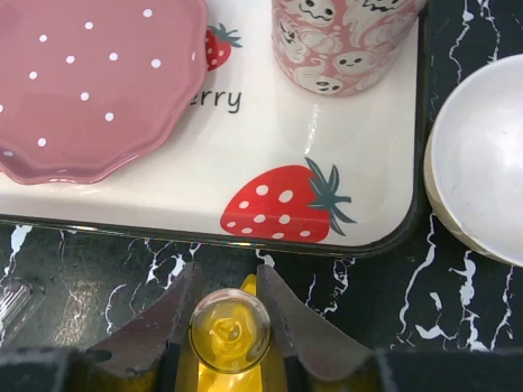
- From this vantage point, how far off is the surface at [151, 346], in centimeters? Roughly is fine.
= 8
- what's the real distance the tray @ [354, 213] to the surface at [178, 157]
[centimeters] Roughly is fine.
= 13
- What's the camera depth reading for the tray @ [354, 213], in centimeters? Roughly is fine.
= 29
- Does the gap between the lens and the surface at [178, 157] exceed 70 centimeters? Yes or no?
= no
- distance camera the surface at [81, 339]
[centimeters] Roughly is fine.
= 29
